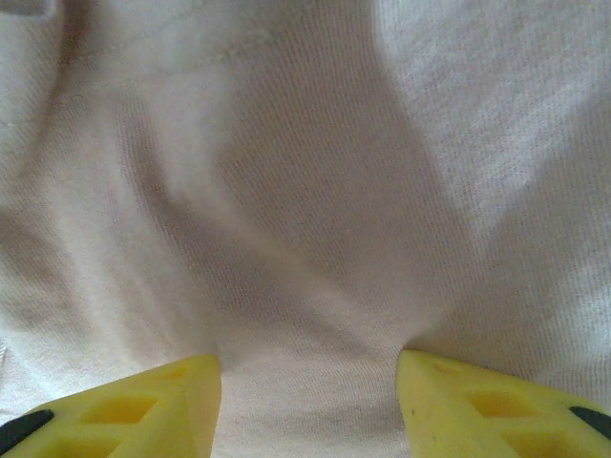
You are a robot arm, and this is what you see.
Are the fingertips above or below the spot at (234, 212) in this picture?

In the picture, the fingertips are below the spot at (234, 212).

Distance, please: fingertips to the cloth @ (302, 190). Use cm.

4.6 centimeters in a straight line.

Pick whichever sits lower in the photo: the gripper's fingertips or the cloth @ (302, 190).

The gripper's fingertips are lower in the photo.

